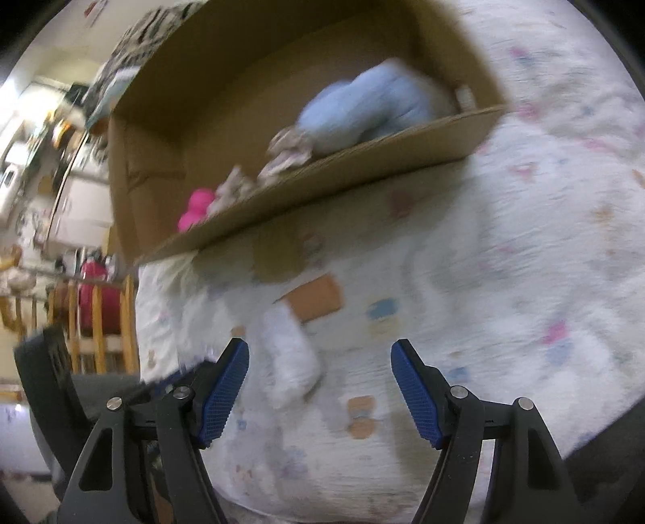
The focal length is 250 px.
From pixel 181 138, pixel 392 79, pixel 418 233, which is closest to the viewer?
pixel 392 79

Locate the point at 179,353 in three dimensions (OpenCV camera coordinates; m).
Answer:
(-0.169, 0.088, 0.254)

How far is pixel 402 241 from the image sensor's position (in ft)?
0.476

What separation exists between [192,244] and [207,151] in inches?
4.85

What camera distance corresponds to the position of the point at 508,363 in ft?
0.318

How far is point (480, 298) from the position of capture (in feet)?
0.374

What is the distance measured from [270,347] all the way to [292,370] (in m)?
0.023

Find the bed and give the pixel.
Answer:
[544, 241]

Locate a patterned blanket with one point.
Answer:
(120, 56)

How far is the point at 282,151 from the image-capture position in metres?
0.135

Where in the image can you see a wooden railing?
[96,322]

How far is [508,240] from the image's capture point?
0.346 ft

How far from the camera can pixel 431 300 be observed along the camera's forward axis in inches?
5.19

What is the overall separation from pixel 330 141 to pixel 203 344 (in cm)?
21.4

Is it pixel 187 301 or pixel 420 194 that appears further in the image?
pixel 187 301

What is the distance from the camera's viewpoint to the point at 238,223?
0.165 m

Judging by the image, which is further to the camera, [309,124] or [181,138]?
[181,138]

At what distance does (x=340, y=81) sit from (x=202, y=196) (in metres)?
0.163

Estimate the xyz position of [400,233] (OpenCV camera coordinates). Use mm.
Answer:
(49, -28, 147)

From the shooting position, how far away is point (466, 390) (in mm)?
71
